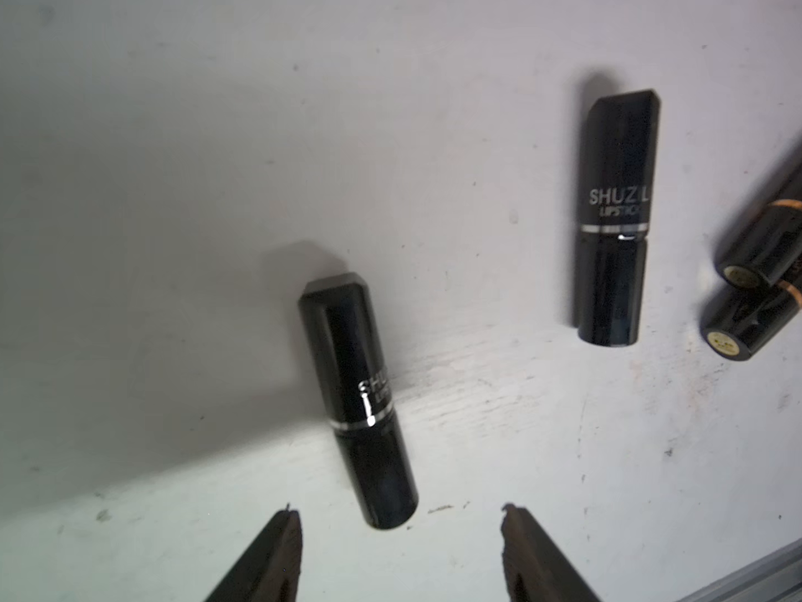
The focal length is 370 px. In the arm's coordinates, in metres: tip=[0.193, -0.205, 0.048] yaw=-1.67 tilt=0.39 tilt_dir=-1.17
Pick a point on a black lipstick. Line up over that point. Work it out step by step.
Black lipstick: at (619, 131)
Spot straight below the gripper: (382, 473)
Gap right in the image ≈ 0.076 m
Gap up in the image ≈ 0.093 m
Image right, in the arm's axes = (cos(yaw), sin(yaw)) = (cos(-1.67), sin(-1.67)) = (-0.099, -0.995)
Image up, in the arm's axes = (-sin(yaw), cos(yaw)) = (0.995, -0.099)
Move = gap right * image right + gap up * image up = 0.076 * (-0.099, -0.995) + 0.093 * (0.995, -0.099) = (0.085, -0.085) m
Goal = tip + move = (0.193, -0.205) + (0.085, -0.085) = (0.278, -0.290) m
Length of the move = sqrt(0.085^2 + (-0.085)^2) = 0.120 m
Lined up before moving (within 0.02 m)? 0.120 >= 0.02, so no
